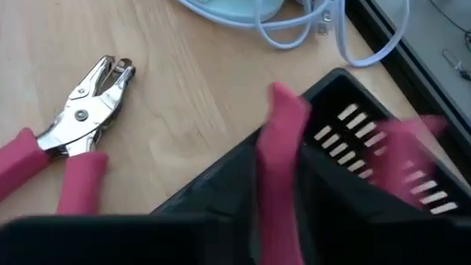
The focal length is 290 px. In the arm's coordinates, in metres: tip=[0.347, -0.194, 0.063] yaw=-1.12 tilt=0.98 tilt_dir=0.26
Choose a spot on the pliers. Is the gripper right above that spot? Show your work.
Pliers: pixel (69, 137)
Where the gripper would land: (275, 156)
Offset right in the image ~ -0.090 m
Offset up in the image ~ 0.021 m
Image right, in the arm's axes = (cos(yaw), sin(yaw)) = (cos(-1.12), sin(-1.12)) = (0.436, -0.900)
Image up, in the arm's axes = (-sin(yaw), cos(yaw)) = (0.900, 0.436)
Move = offset right * image right + offset up * image up = -0.090 * (0.436, -0.900) + 0.021 * (0.900, 0.436) = (-0.020, 0.090) m
Goal = tip + move = (0.347, -0.194) + (-0.020, 0.090) = (0.327, -0.104) m
Distance to move = sqrt((-0.020)**2 + 0.090**2) = 0.092 m
Lined up (within 0.02 m)? 0.092 >= 0.02, so no
